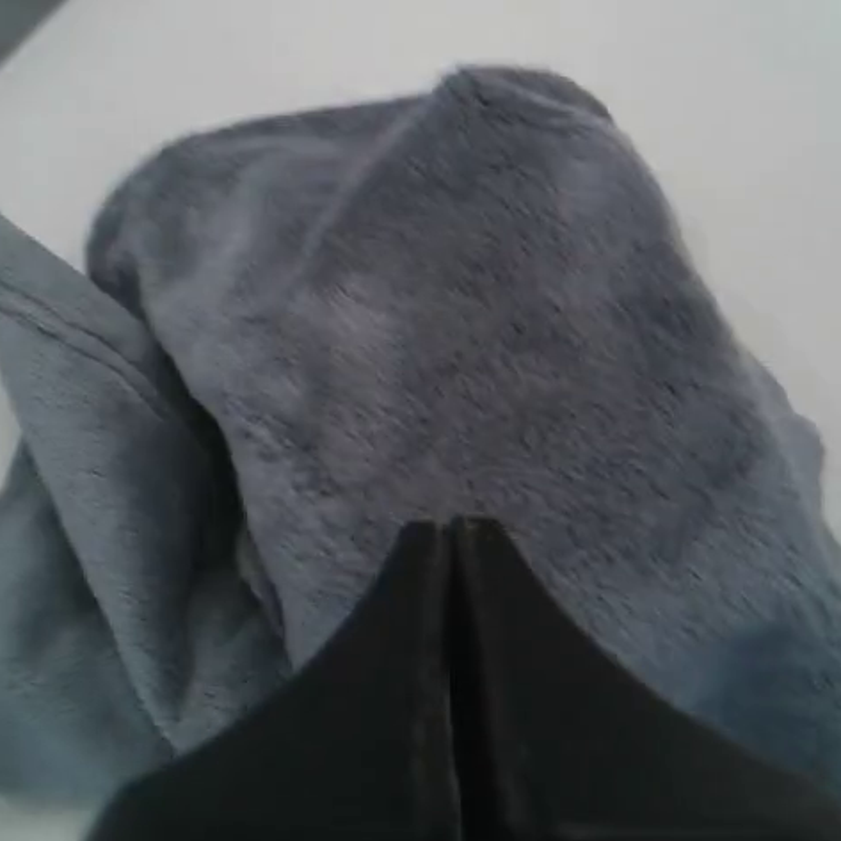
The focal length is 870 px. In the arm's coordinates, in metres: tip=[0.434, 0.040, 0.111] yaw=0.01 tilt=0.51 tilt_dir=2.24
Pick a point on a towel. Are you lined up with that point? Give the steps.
Towel: pixel (345, 324)
Where the gripper would land: (609, 514)
Gap right in the image ≈ -0.041 m
Gap up in the image ≈ 0.047 m
Image right, in the arm's axes = (cos(yaw), sin(yaw)) = (cos(0.01), sin(0.01)) = (1.000, 0.010)
Image up, in the arm's axes = (-sin(yaw), cos(yaw)) = (-0.010, 1.000)
Move = gap right · image right + gap up · image up = -0.041 · (1.000, 0.010) + 0.047 · (-0.010, 1.000) = (-0.041, 0.047) m
Target = tip + move = (0.434, 0.040) + (-0.041, 0.047) = (0.393, 0.087) m
Distance to move = √((-0.041)² + 0.047²) = 0.062 m
Lined up (within 0.02 m)? 0.062 ≥ 0.02, so no
